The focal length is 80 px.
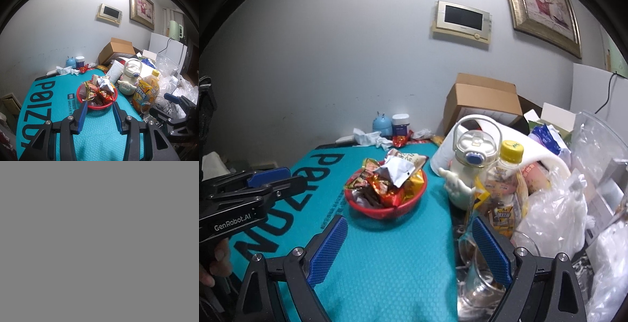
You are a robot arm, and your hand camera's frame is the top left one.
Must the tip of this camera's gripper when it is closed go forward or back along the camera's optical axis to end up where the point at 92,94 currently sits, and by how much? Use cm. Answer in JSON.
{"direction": "forward", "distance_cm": 13.7}

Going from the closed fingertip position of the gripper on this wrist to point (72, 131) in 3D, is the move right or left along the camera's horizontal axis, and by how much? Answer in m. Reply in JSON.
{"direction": "left", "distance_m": 0.028}

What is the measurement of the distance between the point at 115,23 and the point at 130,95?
2.119 feet

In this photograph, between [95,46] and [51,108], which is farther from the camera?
[95,46]

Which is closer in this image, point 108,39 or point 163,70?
point 163,70

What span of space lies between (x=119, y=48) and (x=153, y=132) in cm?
54.6

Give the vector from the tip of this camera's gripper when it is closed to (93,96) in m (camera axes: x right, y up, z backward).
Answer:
(-0.021, -0.010, -0.136)

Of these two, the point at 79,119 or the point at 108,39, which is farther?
the point at 108,39

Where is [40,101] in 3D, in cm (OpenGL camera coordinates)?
(-32.0, -9.7, -32.1)

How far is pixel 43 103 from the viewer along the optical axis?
1.038 feet

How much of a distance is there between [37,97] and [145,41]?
4.186ft

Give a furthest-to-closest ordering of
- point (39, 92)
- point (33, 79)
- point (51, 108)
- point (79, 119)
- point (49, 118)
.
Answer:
point (33, 79) → point (39, 92) → point (51, 108) → point (49, 118) → point (79, 119)

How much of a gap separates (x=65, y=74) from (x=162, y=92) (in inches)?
24.22

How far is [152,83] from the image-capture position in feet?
0.774

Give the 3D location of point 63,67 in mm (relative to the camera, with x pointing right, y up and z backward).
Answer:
(-308, 145, -594)

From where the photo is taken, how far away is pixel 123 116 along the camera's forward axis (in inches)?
3.26

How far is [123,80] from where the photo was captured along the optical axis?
1.183ft

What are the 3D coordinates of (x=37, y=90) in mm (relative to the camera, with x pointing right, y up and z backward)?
(-406, -45, -381)

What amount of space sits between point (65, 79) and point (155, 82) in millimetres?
521

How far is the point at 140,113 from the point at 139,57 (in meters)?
0.449

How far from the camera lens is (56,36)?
0.428 m

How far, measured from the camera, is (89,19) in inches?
17.69

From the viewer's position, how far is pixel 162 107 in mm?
238

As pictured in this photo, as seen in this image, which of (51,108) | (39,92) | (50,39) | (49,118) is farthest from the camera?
(50,39)

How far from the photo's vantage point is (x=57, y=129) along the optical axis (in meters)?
0.063

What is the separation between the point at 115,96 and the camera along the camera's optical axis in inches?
12.09

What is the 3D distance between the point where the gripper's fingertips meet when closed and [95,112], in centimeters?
19.9
